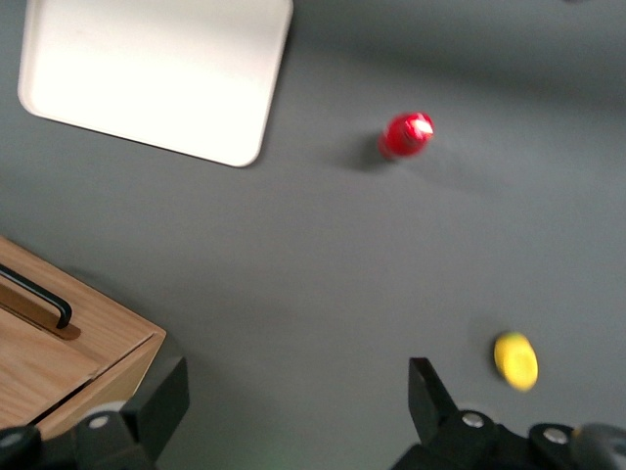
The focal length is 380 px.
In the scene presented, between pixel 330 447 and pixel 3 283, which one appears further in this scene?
pixel 330 447

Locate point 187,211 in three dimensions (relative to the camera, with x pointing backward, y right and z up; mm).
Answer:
(-595, -205, 37)

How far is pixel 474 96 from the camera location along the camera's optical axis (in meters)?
0.55

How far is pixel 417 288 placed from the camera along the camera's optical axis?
0.59m

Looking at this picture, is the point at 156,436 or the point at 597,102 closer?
the point at 156,436

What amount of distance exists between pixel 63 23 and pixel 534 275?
2.676 ft

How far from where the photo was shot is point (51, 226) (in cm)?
60.7

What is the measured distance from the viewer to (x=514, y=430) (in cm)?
61.8

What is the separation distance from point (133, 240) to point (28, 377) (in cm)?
25.3

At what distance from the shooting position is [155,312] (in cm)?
62.0

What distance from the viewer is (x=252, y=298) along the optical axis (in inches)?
23.96

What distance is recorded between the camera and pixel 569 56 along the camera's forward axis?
53.9 centimetres

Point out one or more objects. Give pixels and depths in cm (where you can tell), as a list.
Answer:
- lemon (515, 360): 56.8 cm
- black handle (40, 295)

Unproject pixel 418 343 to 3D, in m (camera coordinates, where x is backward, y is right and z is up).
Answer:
(-0.606, 0.162, -0.173)

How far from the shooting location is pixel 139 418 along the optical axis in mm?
105

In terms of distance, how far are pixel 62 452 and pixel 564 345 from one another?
69.2 centimetres

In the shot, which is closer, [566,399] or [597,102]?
[597,102]

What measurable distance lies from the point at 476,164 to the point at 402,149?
17.5cm
